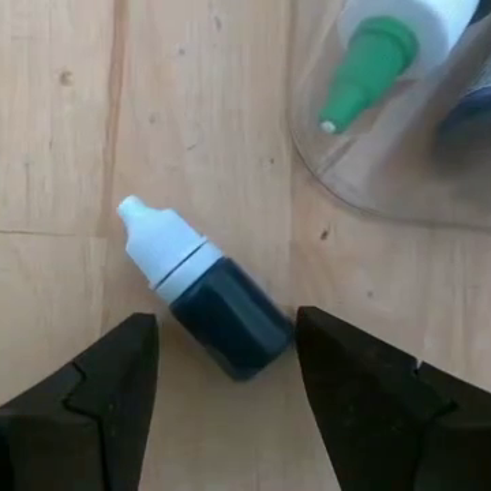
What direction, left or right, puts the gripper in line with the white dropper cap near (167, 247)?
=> Left
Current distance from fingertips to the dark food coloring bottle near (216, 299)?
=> 0.015m
